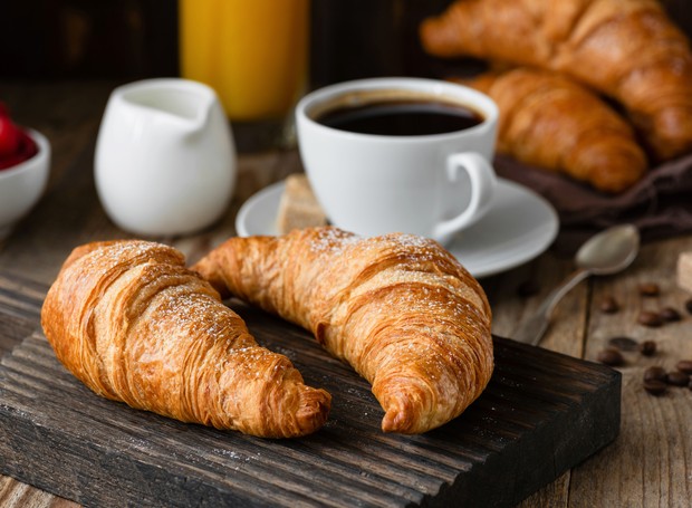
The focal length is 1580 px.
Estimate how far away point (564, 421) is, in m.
0.559
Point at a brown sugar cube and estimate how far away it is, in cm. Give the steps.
Position in the image: (298, 205)
Endpoints: (298, 173), (299, 228)
Size in pixels = √((299 - 298)² + (228 - 173)²) = 55 px
Real size ≈ 2.5 cm
Distance = focal length × real size / size in pixels = 1580 × 2.5 / 55 = 71.8 cm
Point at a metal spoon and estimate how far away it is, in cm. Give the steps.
Position in the image: (587, 264)
Endpoints: (515, 339), (635, 227)
Size in pixels = √((635 - 515)² + (339 - 227)²) = 164 px
Real size ≈ 7.6 cm
Distance = focal length × real size / size in pixels = 1580 × 7.6 / 164 = 73.2 cm
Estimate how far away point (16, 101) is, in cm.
95.6
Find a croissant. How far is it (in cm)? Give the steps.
Position in the image: (374, 312)
Endpoints: (231, 238), (490, 374)
Size in pixels = √((490 - 231)² + (374 - 238)²) = 293 px
Real size ≈ 10.7 cm
Distance = focal length × real size / size in pixels = 1580 × 10.7 / 293 = 57.7 cm
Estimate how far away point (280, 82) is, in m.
0.864
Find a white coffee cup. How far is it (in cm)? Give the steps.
Position in the image: (399, 161)
Endpoints: (298, 143), (495, 179)
Size in pixels = √((495 - 298)² + (179 - 143)²) = 200 px
Real size ≈ 8.9 cm
Distance = focal length × real size / size in pixels = 1580 × 8.9 / 200 = 70.3 cm
